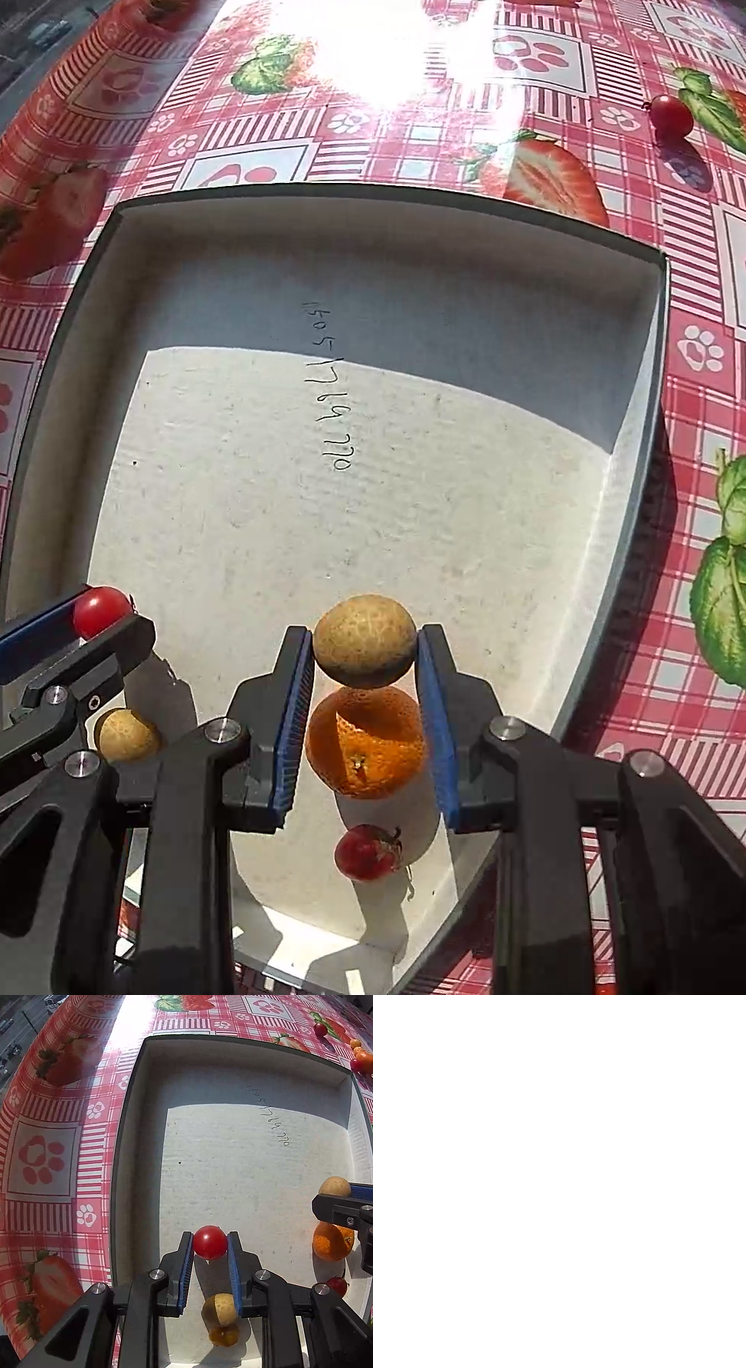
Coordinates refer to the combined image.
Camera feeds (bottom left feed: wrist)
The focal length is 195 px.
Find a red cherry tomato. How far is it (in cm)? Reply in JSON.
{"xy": [210, 1242], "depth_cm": 10.5}
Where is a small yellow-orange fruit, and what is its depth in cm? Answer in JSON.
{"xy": [223, 1334], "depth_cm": 10.9}
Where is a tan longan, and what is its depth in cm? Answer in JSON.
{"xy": [220, 1309], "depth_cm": 10.8}
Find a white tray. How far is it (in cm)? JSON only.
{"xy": [133, 1148], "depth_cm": 13.3}
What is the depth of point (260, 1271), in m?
0.080
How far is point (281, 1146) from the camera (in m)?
0.149
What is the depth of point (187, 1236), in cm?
11.1
